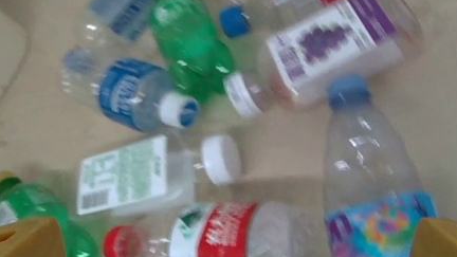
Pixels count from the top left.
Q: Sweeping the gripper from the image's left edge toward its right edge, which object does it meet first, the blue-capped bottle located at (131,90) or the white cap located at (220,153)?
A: The blue-capped bottle
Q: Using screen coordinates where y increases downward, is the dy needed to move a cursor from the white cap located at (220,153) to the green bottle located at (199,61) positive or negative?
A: Negative
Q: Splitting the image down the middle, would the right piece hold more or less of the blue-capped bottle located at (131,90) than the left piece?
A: Less
